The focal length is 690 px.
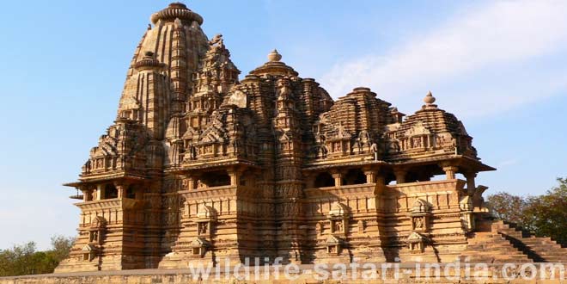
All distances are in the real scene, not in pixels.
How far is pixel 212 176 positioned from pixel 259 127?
334 centimetres

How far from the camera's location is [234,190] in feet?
103

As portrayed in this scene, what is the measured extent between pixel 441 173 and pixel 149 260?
15.6 meters

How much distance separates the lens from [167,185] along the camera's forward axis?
36906 mm

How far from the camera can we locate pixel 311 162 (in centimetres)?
3297

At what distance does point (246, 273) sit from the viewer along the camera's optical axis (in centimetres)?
2333

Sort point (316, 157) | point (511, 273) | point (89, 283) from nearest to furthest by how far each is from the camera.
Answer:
point (511, 273)
point (89, 283)
point (316, 157)

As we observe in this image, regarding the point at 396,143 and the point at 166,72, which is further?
the point at 166,72

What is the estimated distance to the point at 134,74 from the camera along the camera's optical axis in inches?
1594

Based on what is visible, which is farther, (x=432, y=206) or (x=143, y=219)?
(x=143, y=219)

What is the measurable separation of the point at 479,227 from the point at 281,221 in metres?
9.07

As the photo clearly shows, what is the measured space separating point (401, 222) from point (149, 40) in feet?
66.7

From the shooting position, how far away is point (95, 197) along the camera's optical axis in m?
36.8

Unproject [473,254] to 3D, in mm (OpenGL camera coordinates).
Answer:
(7435, -4380, -26953)

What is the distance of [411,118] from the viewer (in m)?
31.4

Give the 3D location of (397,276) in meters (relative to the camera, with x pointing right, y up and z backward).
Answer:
(3.45, -4.07, -20.89)

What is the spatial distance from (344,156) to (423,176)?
4484 mm

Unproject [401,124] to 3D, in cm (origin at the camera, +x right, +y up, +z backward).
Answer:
(551, 82, -3219)

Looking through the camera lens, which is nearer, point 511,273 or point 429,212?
point 511,273

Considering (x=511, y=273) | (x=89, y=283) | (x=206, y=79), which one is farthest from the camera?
(x=206, y=79)

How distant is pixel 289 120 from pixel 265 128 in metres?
1.39

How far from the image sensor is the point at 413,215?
97.5 feet

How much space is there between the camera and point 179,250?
3297 centimetres
